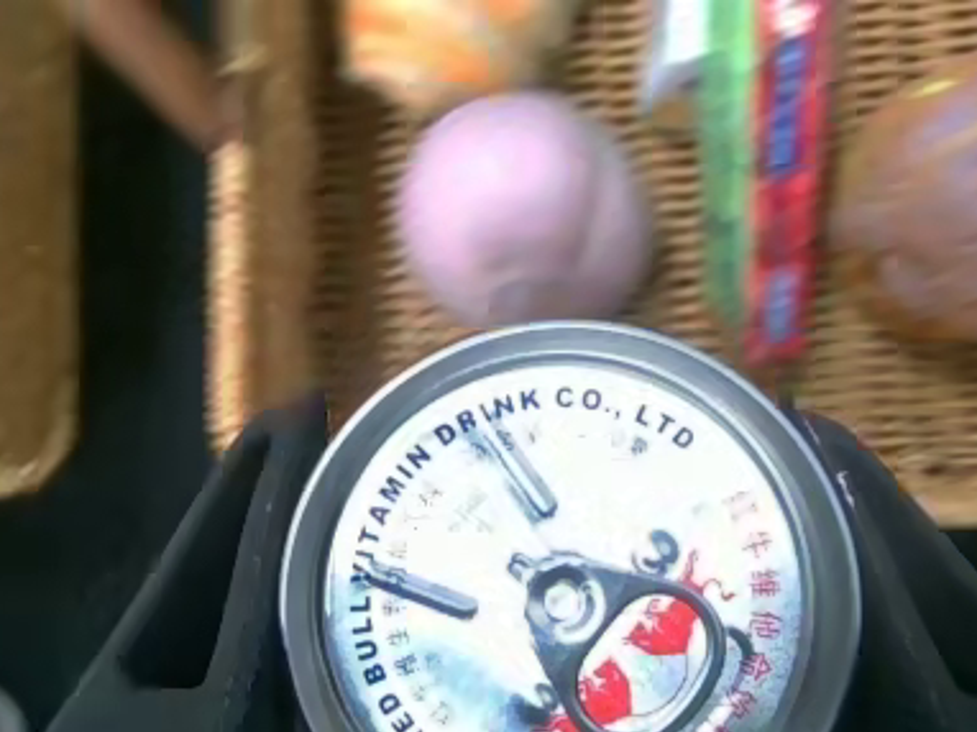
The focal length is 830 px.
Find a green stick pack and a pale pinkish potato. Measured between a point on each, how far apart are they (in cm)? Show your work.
Green stick pack: at (727, 157), depth ~ 20.6 cm
Pale pinkish potato: at (520, 203), depth ~ 19.9 cm
Gap in the image plane ~ 5.4 cm
Depth gap = 20.6 - 19.9 = 0.7 cm
Distance = sqrt(gap in the image plane**2 + depth gap**2) = sqrt(5.4**2 + 0.7**2) = 5.4 cm
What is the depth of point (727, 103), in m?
0.200
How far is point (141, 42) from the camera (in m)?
0.165
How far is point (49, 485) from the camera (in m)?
0.264
